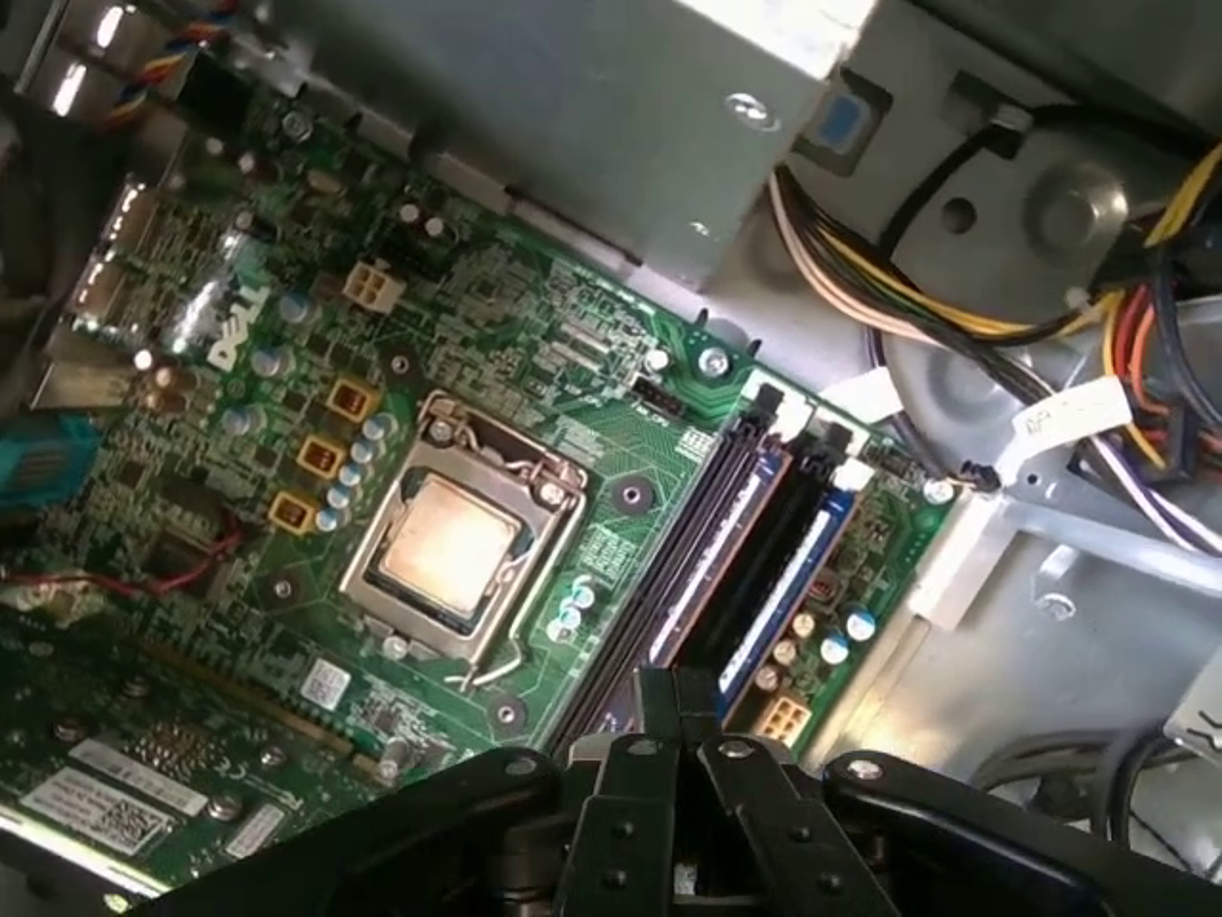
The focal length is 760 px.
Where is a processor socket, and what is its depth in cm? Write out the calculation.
Location: (455, 545)
Edge pixels: (409, 637), (517, 433)
Size in pixels = sqrt((517 - 409)^2 + (637 - 433)^2) = 231 px
Actual size: about 6.7 cm
Depth = focal length * actual size / size in pixels = 760 * 6.7 / 231 = 22.0 cm
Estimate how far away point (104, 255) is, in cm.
21.2
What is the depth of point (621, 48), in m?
0.083
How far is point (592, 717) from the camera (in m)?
0.216
